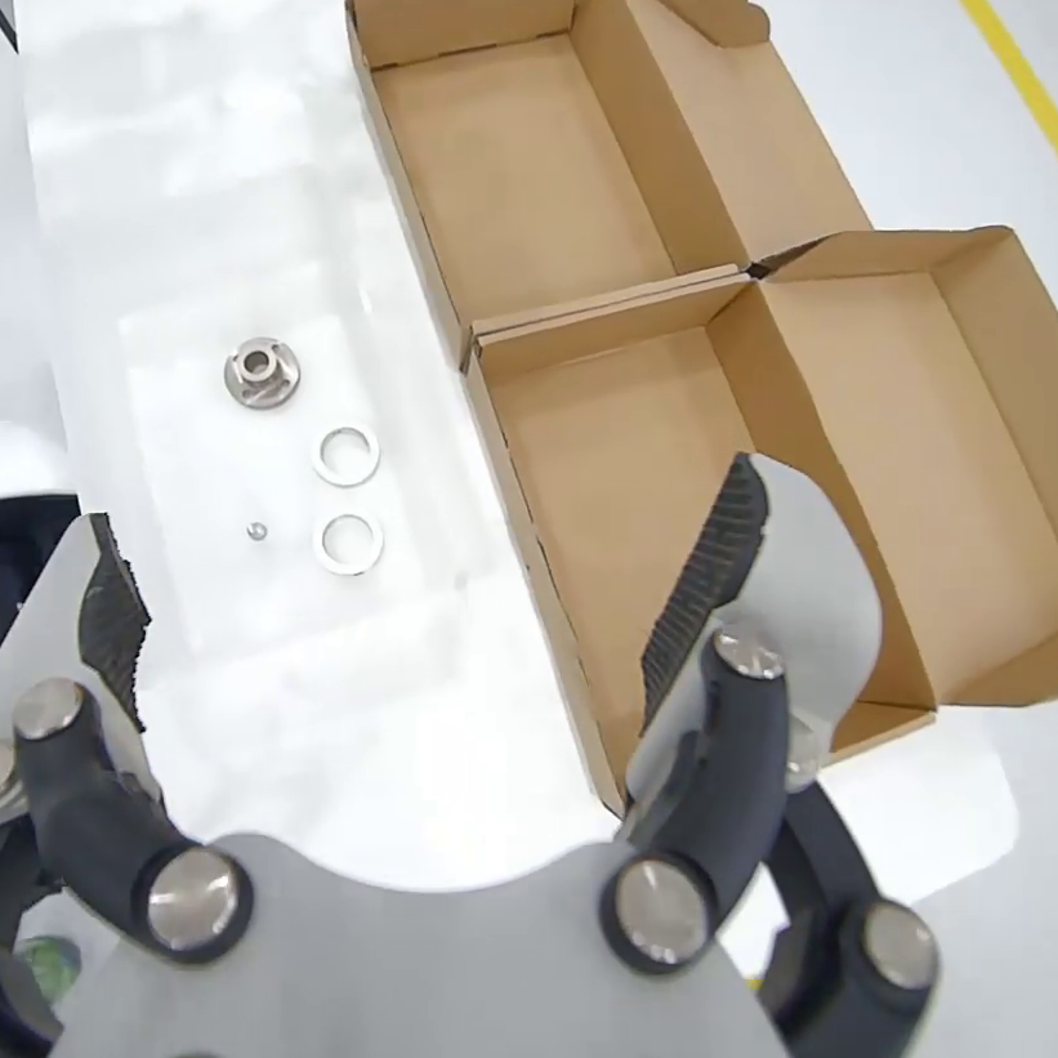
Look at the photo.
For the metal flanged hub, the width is 5.6 centimetres.
